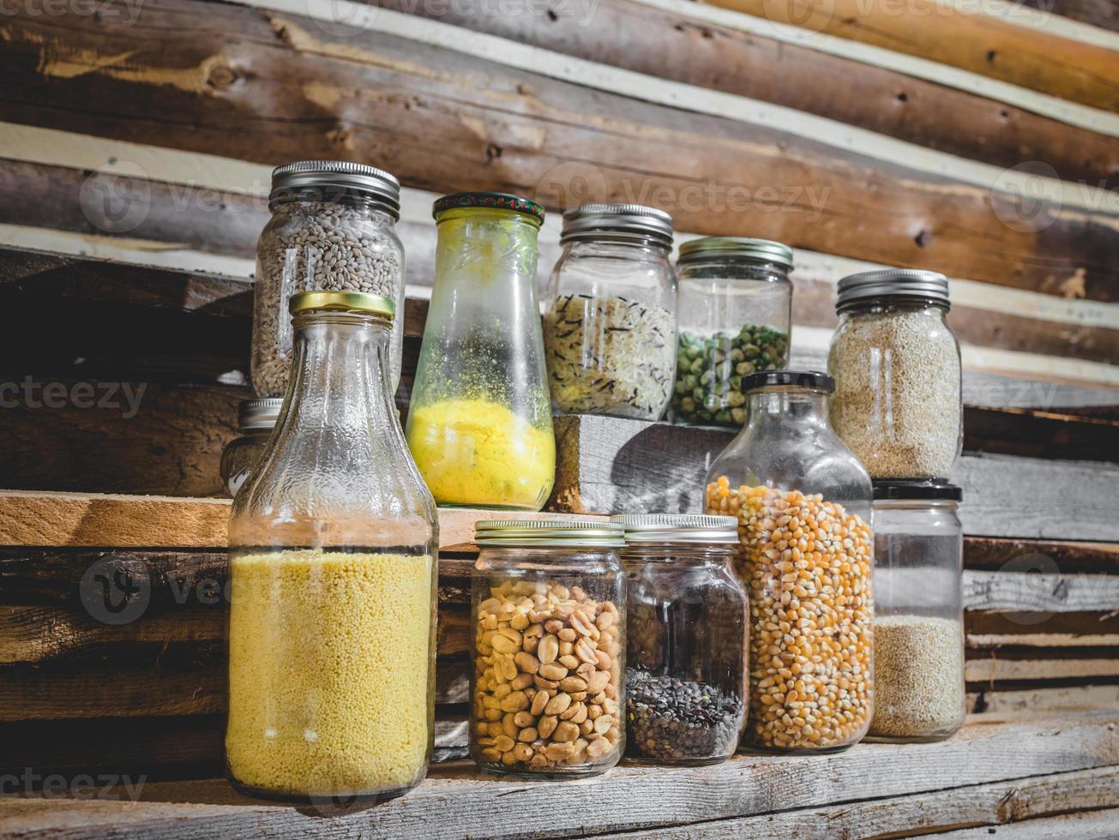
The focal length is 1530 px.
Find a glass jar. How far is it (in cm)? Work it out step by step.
Pixel: (333, 579)
Opposite edges: (323, 798), (341, 292)
Size in pixels = sqrt((341 - 323)^2 + (798 - 292)^2) = 506 px
Actual size: about 24.9 cm
Depth = focal length * actual size / size in pixels = 1530 * 24.9 / 506 = 75.3 cm
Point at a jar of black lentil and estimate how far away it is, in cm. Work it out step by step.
Pixel: (682, 639)
Opposite edges: (681, 516), (687, 764)
Size in pixels = sqrt((687 - 681)^2 + (764 - 516)^2) = 248 px
Actual size: about 13.6 cm
Depth = focal length * actual size / size in pixels = 1530 * 13.6 / 248 = 83.9 cm
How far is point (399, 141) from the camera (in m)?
1.128
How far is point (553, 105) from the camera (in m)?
1.190
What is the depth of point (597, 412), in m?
0.939
